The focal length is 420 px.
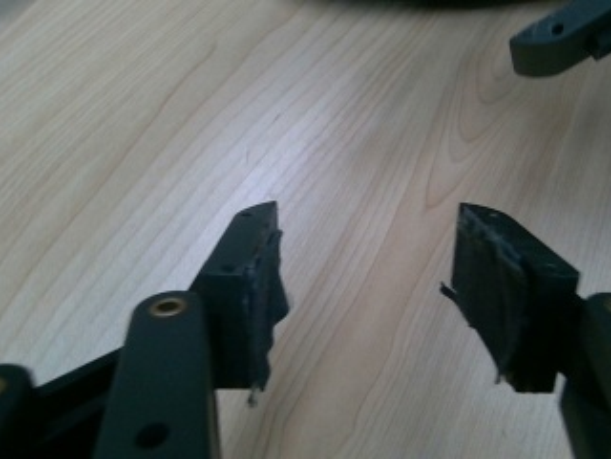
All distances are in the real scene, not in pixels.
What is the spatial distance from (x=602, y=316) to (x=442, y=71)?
0.188m

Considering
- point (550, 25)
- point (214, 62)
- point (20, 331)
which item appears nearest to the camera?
point (550, 25)

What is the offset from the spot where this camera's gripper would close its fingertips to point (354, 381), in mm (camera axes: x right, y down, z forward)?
(3, 54, 42)

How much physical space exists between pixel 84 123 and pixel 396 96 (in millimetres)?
144

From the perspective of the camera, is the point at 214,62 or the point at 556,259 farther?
the point at 214,62

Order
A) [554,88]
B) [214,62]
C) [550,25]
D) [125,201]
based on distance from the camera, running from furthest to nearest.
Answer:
1. [554,88]
2. [214,62]
3. [125,201]
4. [550,25]

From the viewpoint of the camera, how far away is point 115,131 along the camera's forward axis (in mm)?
180

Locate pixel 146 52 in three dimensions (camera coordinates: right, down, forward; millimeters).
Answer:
(-75, -83, 198)

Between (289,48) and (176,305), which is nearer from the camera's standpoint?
(176,305)

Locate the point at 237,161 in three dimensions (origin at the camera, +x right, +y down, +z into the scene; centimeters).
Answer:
(-2.9, -2.9, 18.2)

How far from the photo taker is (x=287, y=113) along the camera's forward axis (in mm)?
195

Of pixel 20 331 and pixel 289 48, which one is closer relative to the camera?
pixel 20 331

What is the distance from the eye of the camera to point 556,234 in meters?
0.190

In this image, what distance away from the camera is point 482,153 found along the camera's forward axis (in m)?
0.203

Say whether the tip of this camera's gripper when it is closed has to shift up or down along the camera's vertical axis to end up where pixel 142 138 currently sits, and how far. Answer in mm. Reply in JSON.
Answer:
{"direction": "up", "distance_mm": 41}

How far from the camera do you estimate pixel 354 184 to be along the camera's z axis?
0.608 ft

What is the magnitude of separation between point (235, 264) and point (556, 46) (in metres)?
0.107

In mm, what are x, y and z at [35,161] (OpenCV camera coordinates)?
(-107, -27, 170)

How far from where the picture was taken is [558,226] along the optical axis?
0.192 metres

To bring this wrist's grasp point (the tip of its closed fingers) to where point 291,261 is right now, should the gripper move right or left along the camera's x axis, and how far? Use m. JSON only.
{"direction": "left", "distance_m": 0.021}

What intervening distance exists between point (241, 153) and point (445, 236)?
97 mm

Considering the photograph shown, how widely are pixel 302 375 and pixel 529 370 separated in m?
0.091

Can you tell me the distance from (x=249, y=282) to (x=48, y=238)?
0.392ft

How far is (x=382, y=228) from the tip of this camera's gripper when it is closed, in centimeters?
7.0

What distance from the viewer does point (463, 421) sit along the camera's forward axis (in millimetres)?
152

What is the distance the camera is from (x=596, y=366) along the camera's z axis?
0.060m

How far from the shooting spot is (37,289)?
0.151 meters
